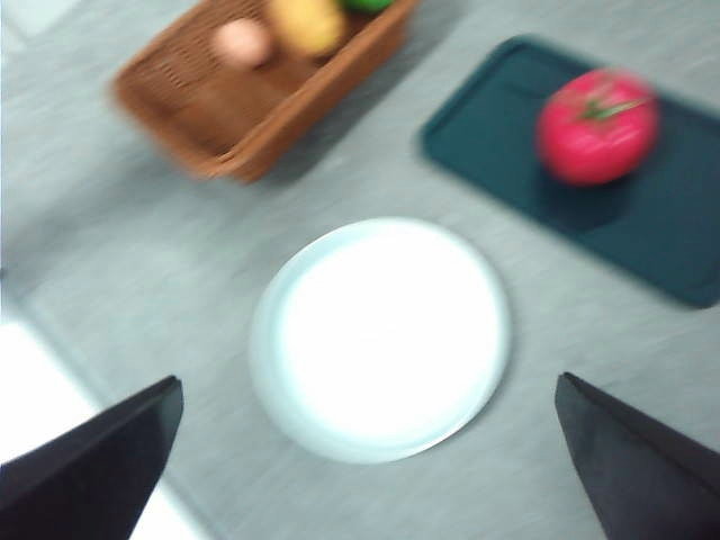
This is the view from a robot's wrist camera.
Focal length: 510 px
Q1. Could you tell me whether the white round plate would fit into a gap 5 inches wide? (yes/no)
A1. no

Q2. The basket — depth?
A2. 20.2 inches

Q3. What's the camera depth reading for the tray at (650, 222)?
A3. 14.9 inches

